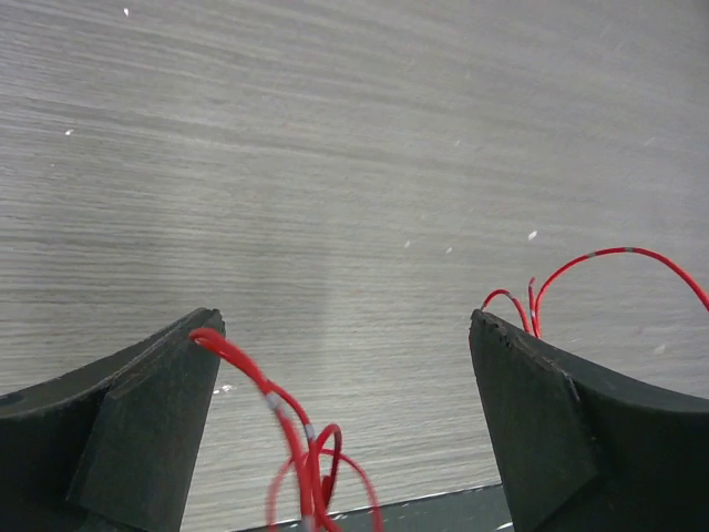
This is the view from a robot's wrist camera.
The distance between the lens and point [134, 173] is 23.0 centimetres.
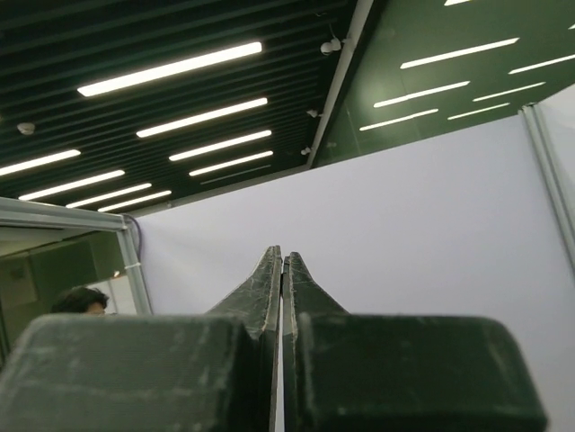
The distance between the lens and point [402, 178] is 83.9 centimetres.
